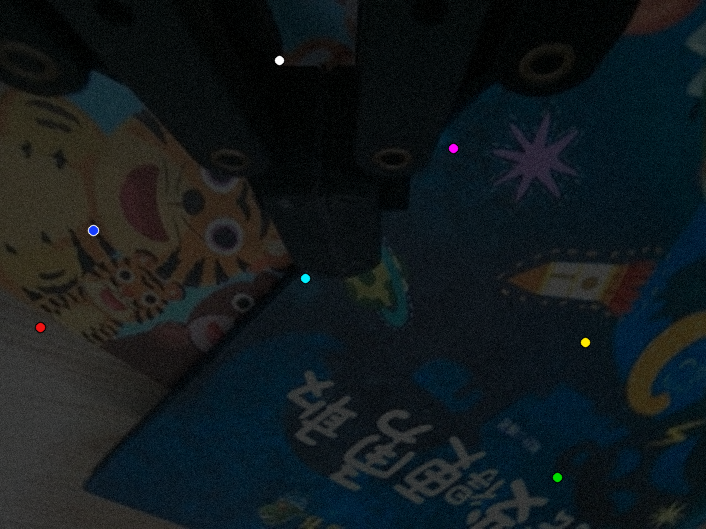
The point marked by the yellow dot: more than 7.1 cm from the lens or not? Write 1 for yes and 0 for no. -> 1
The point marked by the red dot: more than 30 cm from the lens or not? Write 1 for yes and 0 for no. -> 0
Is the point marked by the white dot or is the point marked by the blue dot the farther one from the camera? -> The point marked by the blue dot lies farther out.
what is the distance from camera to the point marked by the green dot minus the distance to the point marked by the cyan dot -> The gap is 6.8 cm.
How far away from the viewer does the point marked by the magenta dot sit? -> Around 8.9 cm.
